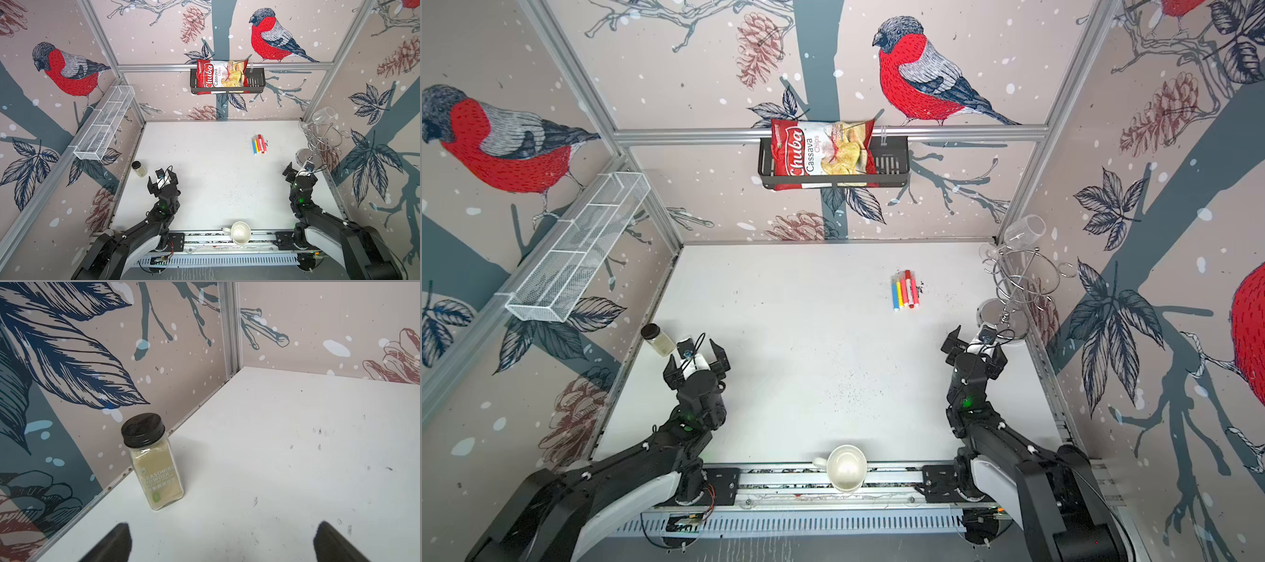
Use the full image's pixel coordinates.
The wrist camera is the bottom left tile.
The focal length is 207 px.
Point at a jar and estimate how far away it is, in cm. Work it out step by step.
Pixel: (156, 469)
Endpoints: (137, 415), (170, 503)
Size in the image = √((170 − 137)² + (503 − 415)²) = 94 px
Actual size ≈ 10.9 cm
Depth = focal length × actual size ÷ size in the image = 207 × 10.9 ÷ 94 = 24.0 cm
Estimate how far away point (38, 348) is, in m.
0.248
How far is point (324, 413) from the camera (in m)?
0.375
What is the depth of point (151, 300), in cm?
37.2
